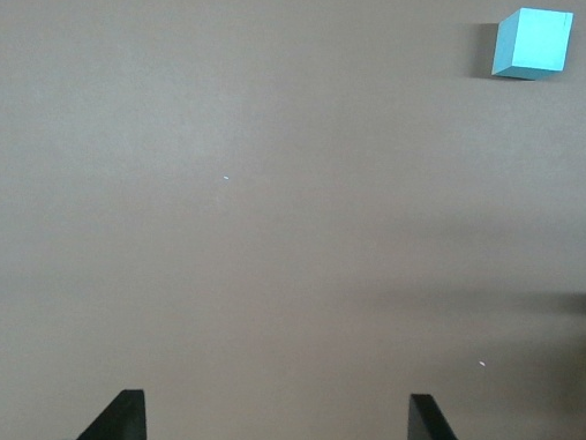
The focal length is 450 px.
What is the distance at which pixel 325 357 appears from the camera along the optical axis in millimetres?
617

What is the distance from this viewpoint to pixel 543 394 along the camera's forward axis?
615 mm

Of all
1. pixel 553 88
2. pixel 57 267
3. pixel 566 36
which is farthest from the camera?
pixel 57 267

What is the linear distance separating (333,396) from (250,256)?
0.234 metres

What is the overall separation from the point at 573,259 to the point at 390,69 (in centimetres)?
35.5

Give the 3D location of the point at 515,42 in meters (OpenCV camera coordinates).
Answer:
(0.250, -0.200, 0.505)

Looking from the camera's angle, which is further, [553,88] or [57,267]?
[57,267]

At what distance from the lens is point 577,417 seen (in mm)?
617

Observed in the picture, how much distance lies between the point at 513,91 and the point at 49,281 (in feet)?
2.181

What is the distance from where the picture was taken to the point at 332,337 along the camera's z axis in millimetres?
613

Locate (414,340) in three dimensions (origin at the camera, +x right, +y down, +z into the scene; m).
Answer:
(0.170, 0.168, 0.610)

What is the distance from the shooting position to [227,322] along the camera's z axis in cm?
61.5

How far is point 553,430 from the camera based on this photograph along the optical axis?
62.1cm

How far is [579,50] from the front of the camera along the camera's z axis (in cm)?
55.9

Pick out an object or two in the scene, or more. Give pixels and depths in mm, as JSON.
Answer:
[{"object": "light blue cube", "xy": [532, 43], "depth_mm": 502}]

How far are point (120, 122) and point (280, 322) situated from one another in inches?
13.25

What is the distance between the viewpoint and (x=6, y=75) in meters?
0.584

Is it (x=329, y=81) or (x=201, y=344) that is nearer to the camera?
(x=329, y=81)
